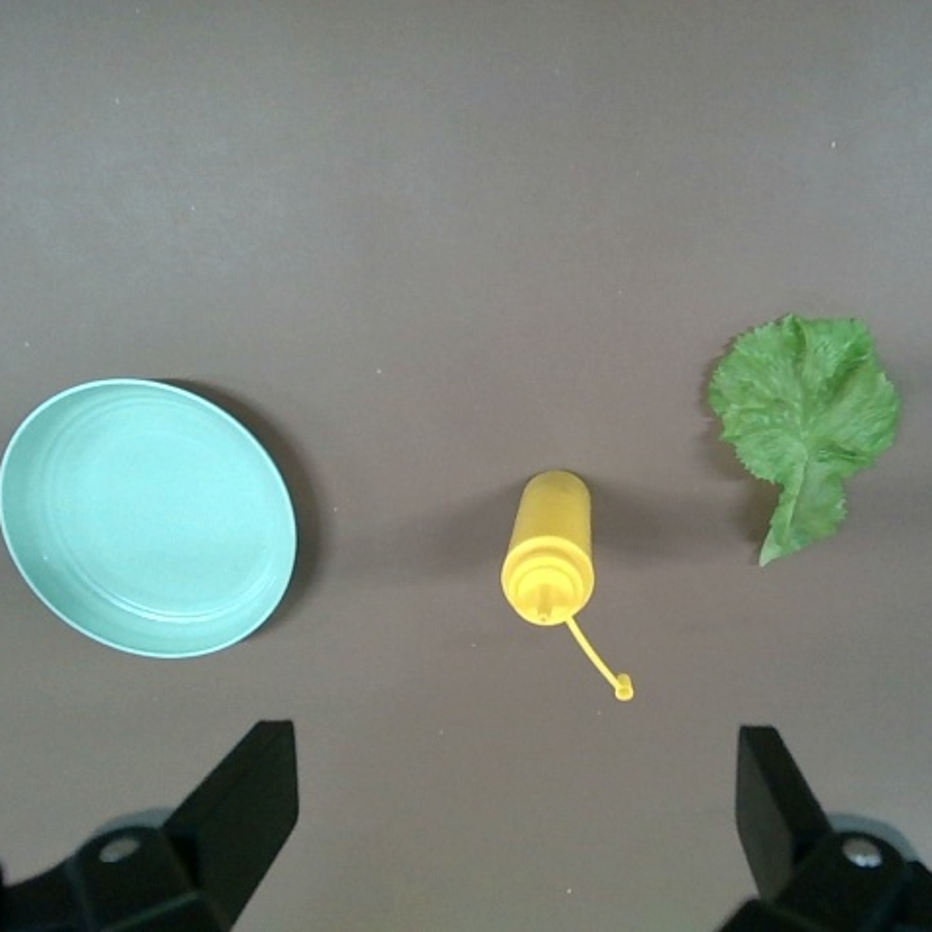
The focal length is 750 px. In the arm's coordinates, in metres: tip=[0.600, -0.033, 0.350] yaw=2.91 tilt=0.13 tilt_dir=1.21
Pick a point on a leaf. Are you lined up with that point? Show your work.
Leaf: pixel (804, 399)
Going straight down, the gripper lands at: (560, 429)
Error right in the image ≈ 0.159 m
Error up in the image ≈ 0.020 m
Image right, in the arm's axes = (cos(yaw), sin(yaw)) = (cos(2.91), sin(2.91)) = (-0.973, 0.230)
Image up, in the arm's axes = (-sin(yaw), cos(yaw)) = (-0.230, -0.973)
Move = error right · image right + error up · image up = 0.159 · (-0.973, 0.230) + 0.020 · (-0.230, -0.973) = (-0.159, 0.017) m
Goal = tip + move = (0.600, -0.033) + (-0.159, 0.017) = (0.441, -0.016) m
Distance to move = √((-0.159)² + 0.017²) = 0.160 m
Lined up (within 0.02 m)? 0.160 ≥ 0.02, so no
